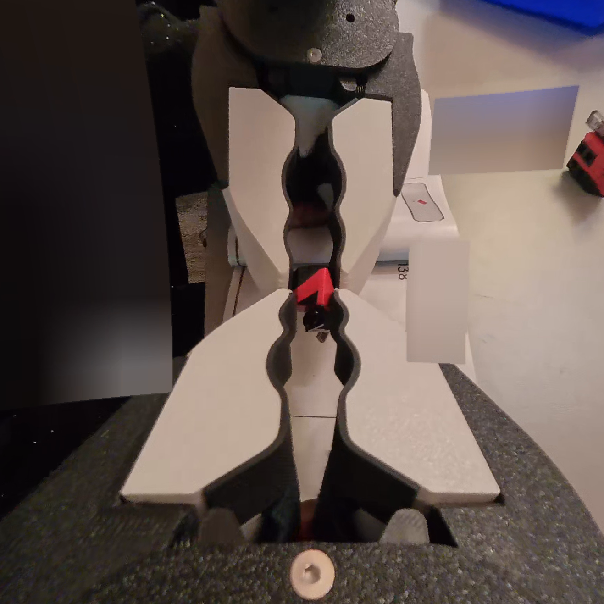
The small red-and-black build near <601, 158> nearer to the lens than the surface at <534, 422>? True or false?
False.
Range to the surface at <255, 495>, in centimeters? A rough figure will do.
7 centimeters.
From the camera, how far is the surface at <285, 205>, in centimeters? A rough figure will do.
15 centimeters.
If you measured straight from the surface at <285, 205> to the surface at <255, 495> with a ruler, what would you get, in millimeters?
109 millimeters.
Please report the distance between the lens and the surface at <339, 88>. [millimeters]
161 millimeters.
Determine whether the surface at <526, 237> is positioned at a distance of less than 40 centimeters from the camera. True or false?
True.
